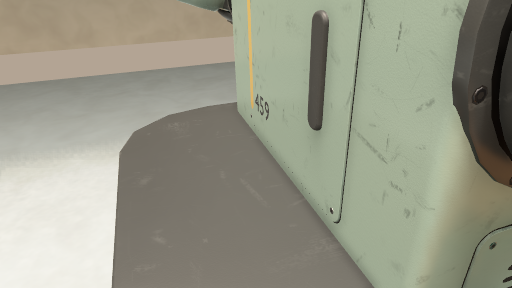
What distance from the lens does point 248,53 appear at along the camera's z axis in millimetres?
292

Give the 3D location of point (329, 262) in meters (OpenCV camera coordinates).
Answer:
(0.039, 0.062, 0.178)

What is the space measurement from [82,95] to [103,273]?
2621 mm

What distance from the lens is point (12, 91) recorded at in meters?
3.708

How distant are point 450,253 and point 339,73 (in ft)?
0.289

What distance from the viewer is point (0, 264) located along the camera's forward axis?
4.866 feet

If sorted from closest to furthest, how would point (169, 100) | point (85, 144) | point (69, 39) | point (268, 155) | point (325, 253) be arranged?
point (325, 253)
point (268, 155)
point (85, 144)
point (169, 100)
point (69, 39)

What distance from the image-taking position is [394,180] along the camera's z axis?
0.136 m

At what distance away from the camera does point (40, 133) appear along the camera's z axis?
2.704 m

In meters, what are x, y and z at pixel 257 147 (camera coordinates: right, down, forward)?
(0.001, 0.003, 0.295)

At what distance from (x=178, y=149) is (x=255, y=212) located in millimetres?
111

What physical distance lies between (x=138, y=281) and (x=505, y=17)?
18.1 centimetres

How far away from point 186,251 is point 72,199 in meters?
1.992

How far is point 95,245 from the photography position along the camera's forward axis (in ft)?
5.161

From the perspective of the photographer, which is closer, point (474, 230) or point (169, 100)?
point (474, 230)

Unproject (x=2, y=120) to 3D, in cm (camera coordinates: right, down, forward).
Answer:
(-221.8, -20.6, 296.7)

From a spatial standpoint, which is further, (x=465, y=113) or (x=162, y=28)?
(x=162, y=28)

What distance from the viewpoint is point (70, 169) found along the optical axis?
2.193 meters

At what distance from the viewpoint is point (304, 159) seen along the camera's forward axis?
215 millimetres

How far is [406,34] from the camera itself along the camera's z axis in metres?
0.116

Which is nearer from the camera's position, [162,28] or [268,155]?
[268,155]

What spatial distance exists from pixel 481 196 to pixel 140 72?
4534 mm

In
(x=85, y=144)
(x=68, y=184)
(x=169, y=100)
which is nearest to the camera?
(x=68, y=184)
